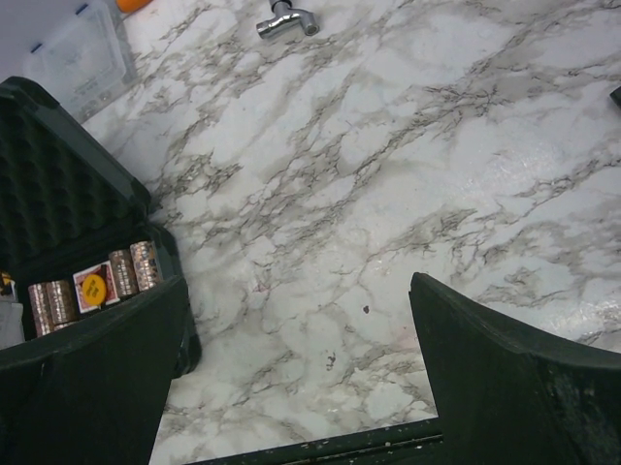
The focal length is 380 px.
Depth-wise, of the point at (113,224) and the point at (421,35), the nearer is the point at (421,35).
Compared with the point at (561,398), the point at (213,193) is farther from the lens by 49.2 centimeters.
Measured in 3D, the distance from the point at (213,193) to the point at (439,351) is 48.1 centimeters.
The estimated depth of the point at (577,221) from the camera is 38.4 centimeters.
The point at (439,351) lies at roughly 11.6 centimeters from the camera.
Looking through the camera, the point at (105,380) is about 9.0 centimeters away.
